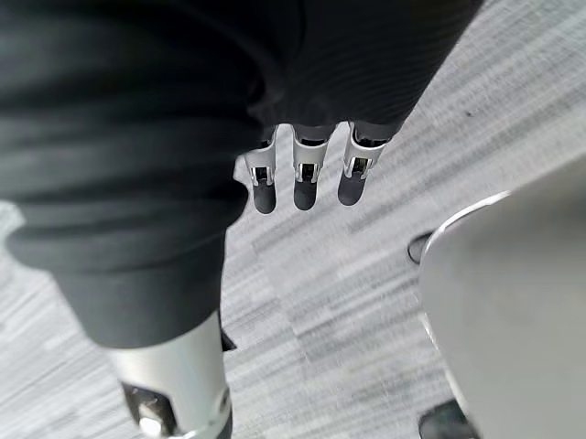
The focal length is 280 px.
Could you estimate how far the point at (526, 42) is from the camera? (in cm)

Around 47.9 centimeters.

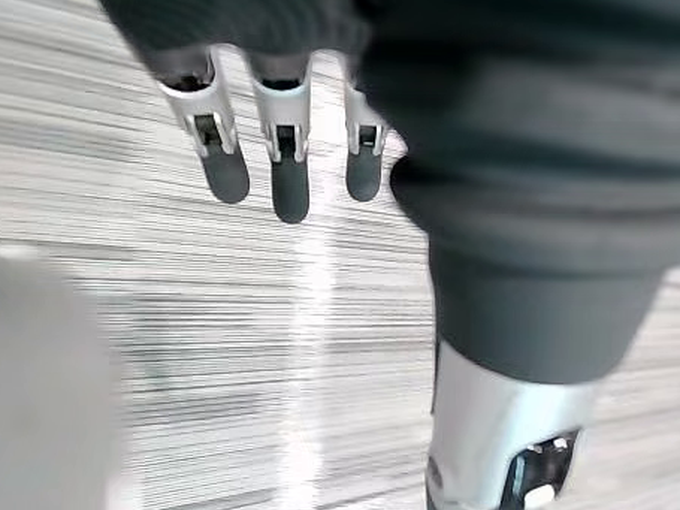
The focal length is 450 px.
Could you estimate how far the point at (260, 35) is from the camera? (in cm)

Around 8.3 centimeters.

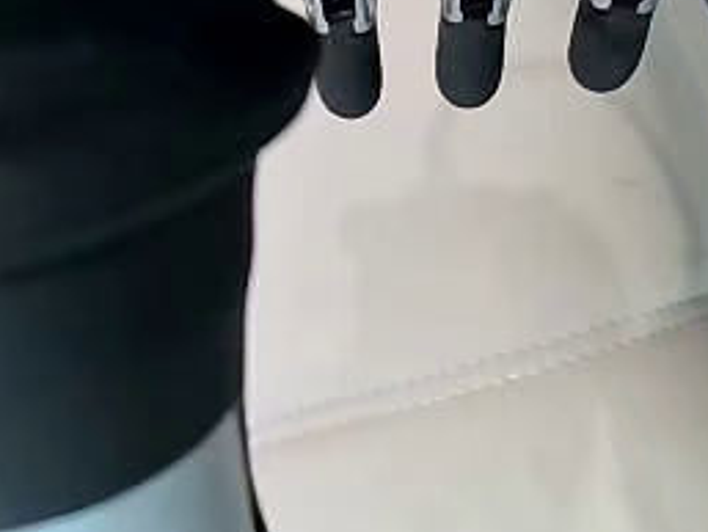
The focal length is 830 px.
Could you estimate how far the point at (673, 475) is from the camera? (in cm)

Around 24.7 centimeters.

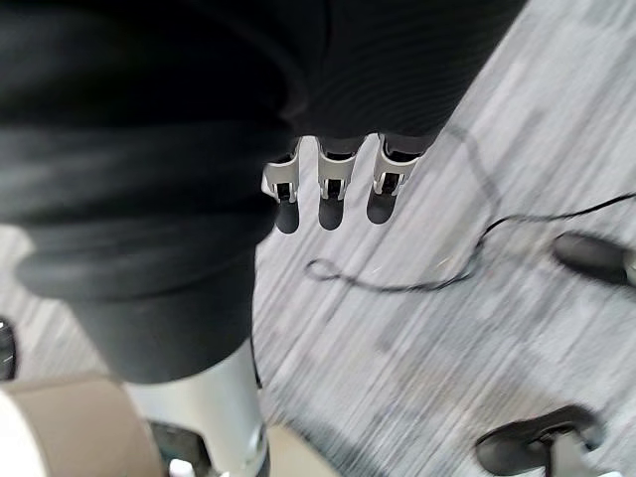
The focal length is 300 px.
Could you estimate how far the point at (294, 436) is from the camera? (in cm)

Around 57.5 centimeters.

